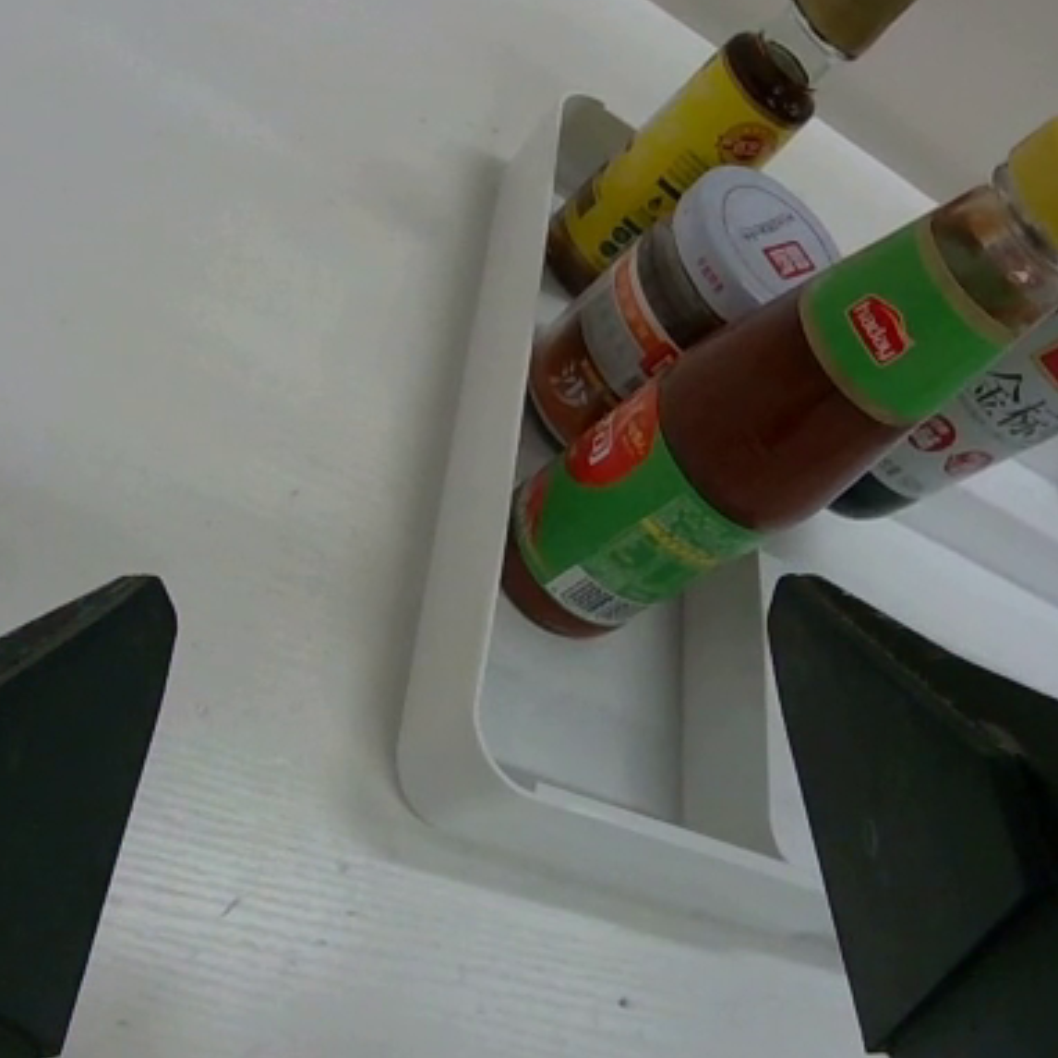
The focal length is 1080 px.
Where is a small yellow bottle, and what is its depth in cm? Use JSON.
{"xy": [746, 103], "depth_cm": 33.7}
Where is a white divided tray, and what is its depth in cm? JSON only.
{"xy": [621, 757], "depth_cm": 32.2}
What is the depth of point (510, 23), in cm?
47.9
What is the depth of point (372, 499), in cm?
31.8
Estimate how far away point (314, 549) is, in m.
0.299
